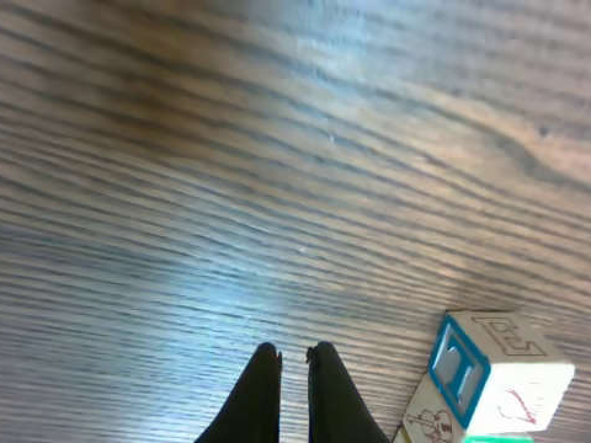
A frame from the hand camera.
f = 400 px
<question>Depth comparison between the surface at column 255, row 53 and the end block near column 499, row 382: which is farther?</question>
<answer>the end block near column 499, row 382</answer>
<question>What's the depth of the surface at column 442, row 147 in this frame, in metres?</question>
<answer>about 0.124 metres</answer>
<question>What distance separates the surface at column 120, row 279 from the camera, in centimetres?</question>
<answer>about 12.5 centimetres</answer>
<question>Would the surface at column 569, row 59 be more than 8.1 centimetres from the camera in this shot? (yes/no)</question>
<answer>yes</answer>
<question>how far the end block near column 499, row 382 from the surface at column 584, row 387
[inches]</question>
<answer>about 3.5 inches</answer>
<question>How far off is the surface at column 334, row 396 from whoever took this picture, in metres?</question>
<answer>about 0.068 metres</answer>
